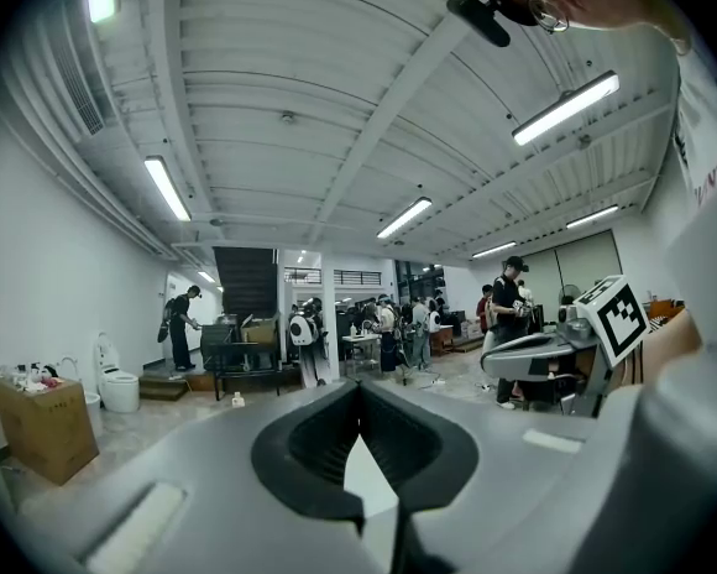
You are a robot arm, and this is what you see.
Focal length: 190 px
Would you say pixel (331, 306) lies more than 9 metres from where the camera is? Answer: no
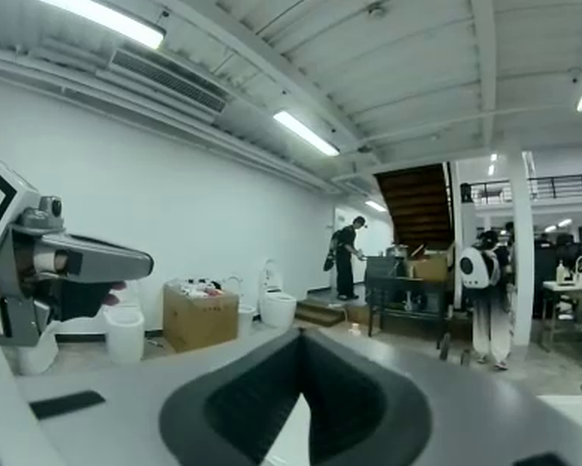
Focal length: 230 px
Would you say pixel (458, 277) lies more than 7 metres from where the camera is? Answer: no
